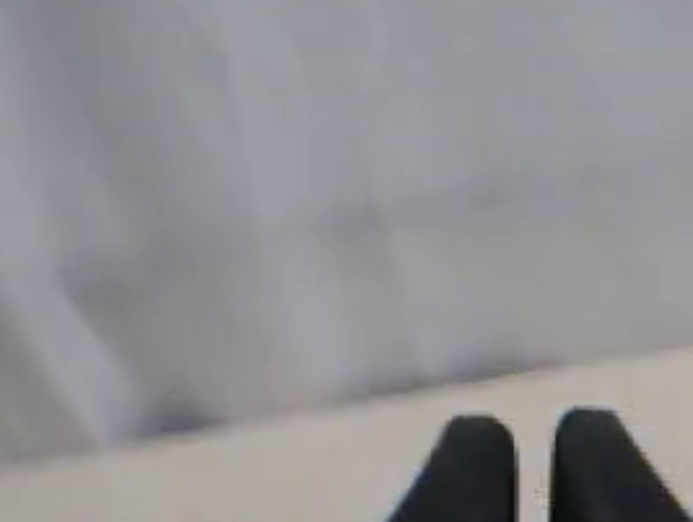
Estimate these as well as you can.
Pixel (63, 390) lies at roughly 0.824 m from the camera.
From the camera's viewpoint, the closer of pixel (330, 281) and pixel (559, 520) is pixel (559, 520).
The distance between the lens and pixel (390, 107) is 0.717 m.
